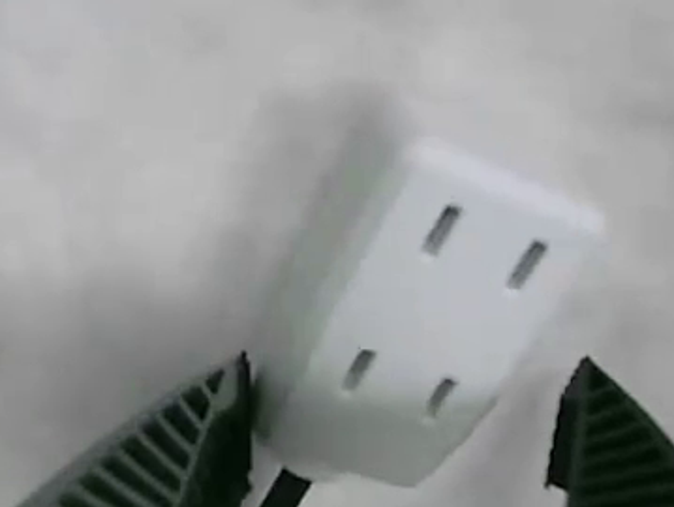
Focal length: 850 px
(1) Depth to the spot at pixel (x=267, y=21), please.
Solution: 98 millimeters.
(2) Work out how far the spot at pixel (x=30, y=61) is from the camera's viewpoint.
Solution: 98 millimeters.
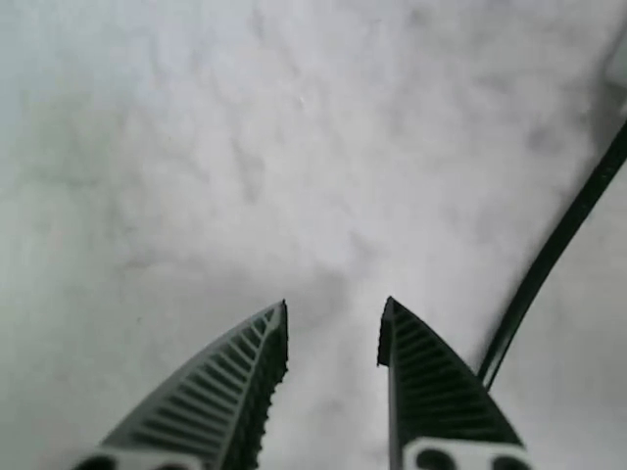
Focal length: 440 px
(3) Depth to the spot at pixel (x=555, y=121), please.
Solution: 119 millimeters.
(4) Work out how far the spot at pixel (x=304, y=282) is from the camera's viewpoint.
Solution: 135 millimeters.
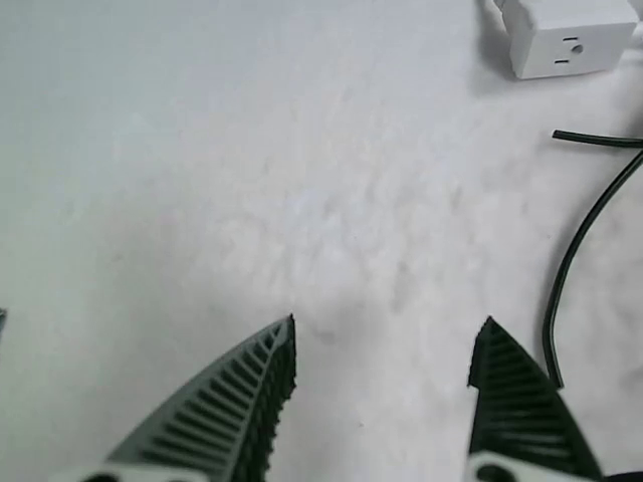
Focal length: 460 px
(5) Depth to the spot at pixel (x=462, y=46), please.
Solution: 204 millimeters.
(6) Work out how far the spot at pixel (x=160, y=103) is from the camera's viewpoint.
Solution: 214 millimeters.
